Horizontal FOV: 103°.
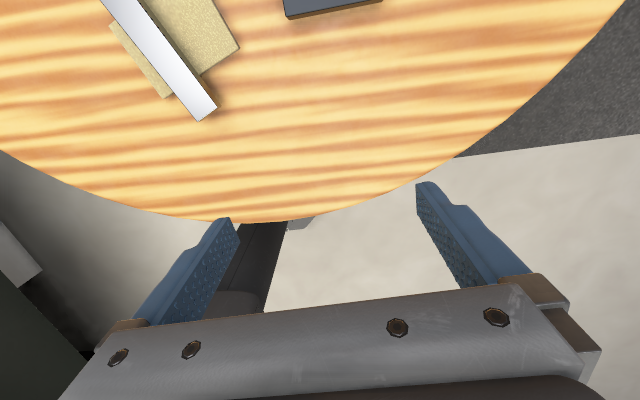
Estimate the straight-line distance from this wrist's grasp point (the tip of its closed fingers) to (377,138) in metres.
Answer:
0.312

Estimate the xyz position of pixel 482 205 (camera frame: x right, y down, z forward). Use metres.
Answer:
(0.830, 0.028, 1.307)

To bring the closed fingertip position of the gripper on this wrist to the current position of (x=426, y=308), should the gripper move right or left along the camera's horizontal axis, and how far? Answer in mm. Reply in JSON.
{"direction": "right", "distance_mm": 24}

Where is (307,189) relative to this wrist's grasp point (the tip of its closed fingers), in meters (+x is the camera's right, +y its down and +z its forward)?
(-0.024, -0.028, 0.325)

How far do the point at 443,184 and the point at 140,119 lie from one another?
1.235 metres

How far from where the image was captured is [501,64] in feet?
1.223

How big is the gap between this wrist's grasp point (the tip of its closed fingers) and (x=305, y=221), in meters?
1.193

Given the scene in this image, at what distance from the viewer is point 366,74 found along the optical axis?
1.266 ft

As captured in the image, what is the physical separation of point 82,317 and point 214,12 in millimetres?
2443

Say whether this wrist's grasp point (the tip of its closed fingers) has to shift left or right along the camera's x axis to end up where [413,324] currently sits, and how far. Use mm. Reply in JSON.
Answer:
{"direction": "right", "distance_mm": 20}

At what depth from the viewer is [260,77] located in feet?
1.292

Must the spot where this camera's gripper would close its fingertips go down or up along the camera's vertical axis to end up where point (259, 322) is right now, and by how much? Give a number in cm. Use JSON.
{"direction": "down", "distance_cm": 2.3}

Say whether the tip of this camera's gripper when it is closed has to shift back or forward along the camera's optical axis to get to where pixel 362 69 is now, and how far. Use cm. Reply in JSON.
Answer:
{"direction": "forward", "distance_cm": 22.9}

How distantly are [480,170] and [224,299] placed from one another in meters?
1.232

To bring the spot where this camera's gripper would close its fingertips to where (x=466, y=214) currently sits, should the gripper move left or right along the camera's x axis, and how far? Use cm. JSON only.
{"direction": "right", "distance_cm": 6.1}

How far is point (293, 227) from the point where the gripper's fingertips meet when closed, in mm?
1222

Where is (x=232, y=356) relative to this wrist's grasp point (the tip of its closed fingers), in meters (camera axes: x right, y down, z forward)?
(-0.021, 0.028, -0.095)

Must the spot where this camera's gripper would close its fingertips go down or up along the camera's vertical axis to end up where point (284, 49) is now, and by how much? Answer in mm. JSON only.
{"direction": "up", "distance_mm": 229}

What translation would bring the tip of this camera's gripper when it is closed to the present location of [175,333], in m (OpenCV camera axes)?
(-0.040, 0.027, -0.085)

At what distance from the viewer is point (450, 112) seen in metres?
0.406
